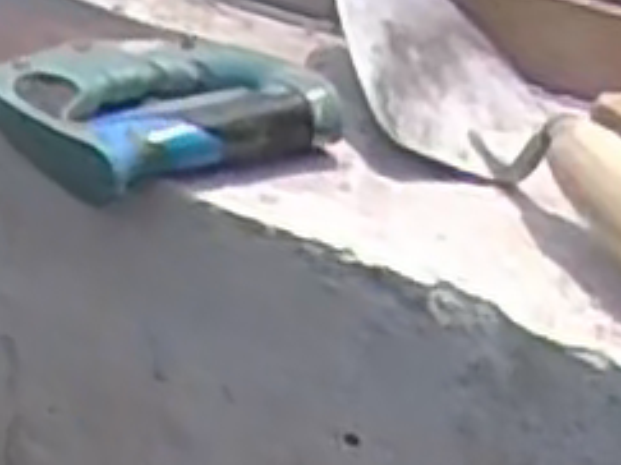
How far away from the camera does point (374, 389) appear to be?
698mm

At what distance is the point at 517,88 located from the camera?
774 mm

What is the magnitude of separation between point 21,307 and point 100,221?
0.105 meters

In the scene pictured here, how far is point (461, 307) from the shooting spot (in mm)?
656

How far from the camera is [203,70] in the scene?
2.482 feet

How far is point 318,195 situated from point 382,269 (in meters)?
0.053

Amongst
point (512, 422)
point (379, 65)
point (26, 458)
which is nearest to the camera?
point (512, 422)

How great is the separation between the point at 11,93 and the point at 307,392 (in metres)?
0.186

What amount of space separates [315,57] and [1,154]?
0.572ft

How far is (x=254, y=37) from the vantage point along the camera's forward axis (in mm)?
845

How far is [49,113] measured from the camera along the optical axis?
717 millimetres

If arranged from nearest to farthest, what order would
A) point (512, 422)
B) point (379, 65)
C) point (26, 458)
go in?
1. point (512, 422)
2. point (379, 65)
3. point (26, 458)

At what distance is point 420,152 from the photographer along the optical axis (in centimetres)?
73.2

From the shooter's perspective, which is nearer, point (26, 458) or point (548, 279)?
point (548, 279)

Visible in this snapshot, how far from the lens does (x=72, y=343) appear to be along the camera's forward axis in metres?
0.769

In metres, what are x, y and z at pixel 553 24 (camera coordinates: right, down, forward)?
(0.115, -0.099, 0.792)

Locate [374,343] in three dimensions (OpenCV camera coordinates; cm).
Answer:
(2.6, 4.6, 68.9)

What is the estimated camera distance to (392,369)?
690mm

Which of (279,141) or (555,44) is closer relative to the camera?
(279,141)

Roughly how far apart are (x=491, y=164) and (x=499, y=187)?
0.043 ft

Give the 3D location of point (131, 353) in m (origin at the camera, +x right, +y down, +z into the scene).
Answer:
(-0.082, 0.056, 0.751)

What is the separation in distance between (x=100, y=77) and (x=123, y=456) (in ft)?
0.602
